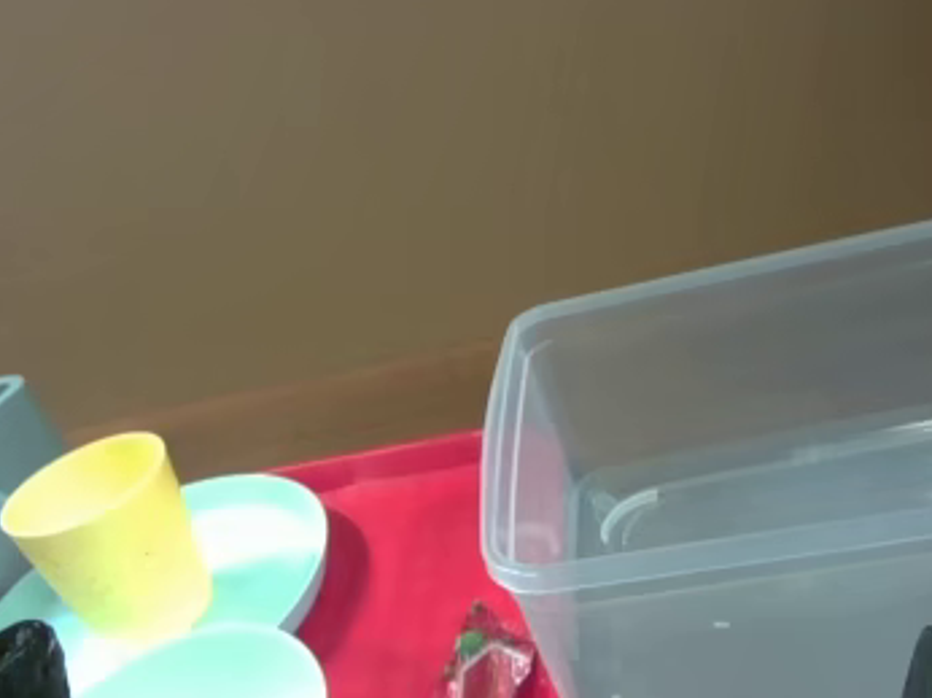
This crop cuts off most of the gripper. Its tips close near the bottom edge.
The approach-axis offset between the TCP and the cup located at (95, 518) is 22.6 centimetres.
To be in line with the red tray located at (405, 572), the fingertips should slide 4.0 centimetres to the left.
From the hand's current position, the cup located at (95, 518) is to the left.
